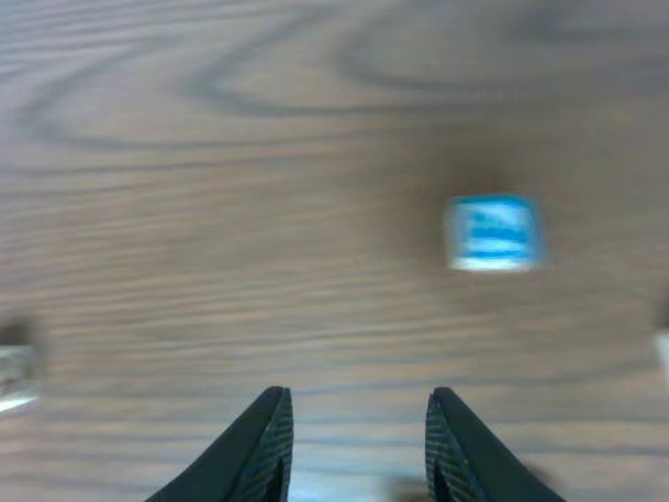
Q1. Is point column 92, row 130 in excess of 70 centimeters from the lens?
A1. no

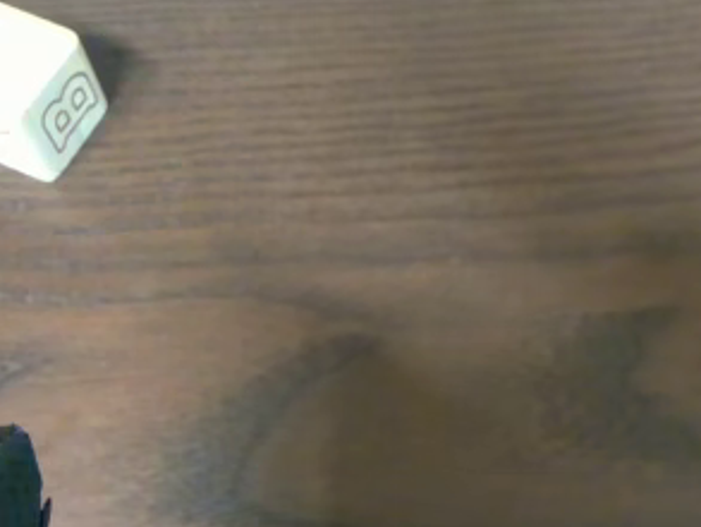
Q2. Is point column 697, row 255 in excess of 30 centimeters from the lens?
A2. no

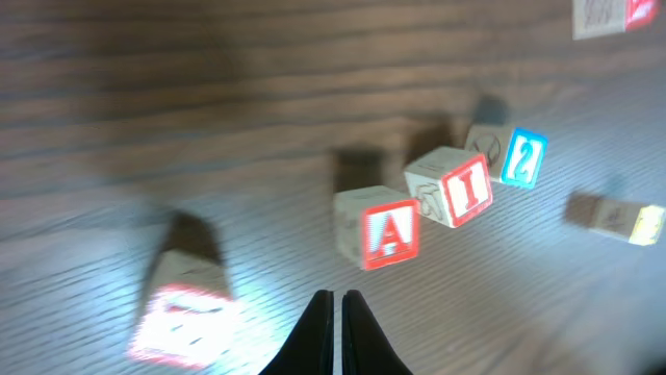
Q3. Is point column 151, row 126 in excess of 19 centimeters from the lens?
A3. no

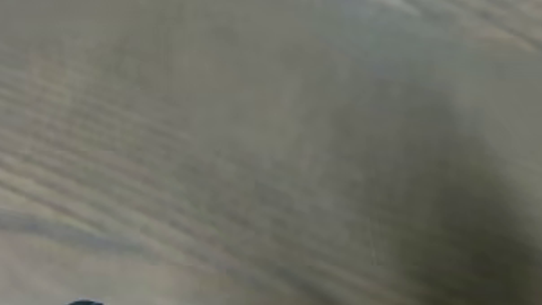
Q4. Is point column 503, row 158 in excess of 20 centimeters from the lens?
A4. yes

